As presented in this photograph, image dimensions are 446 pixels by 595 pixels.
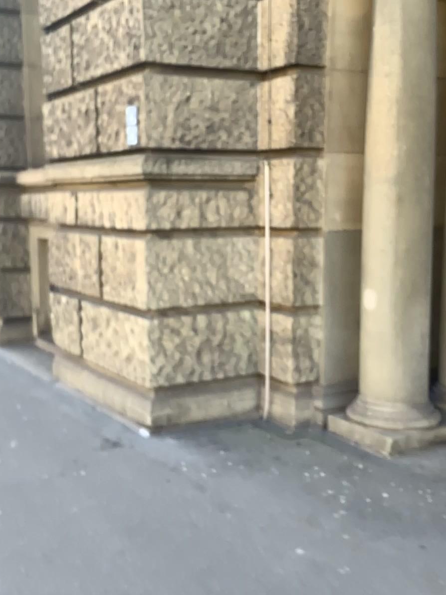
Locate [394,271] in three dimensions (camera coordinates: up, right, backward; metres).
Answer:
(0.15, 1.00, -4.74)

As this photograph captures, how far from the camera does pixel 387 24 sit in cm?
461

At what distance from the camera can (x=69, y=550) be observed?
135 inches

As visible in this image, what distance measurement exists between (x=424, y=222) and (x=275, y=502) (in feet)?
6.28

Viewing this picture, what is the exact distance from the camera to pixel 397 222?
4699 mm

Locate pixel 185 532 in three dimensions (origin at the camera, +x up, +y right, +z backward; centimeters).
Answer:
(-106, -17, -364)

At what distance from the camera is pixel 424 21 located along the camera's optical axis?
4.68m

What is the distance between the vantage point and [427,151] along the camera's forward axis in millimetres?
4792

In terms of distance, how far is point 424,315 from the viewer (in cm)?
498

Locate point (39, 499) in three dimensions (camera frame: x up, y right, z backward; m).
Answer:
(-1.00, -0.91, -3.99)

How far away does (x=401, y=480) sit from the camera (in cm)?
427

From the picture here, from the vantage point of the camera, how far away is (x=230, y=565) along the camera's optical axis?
10.9ft

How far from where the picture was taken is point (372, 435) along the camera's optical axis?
4.71 metres
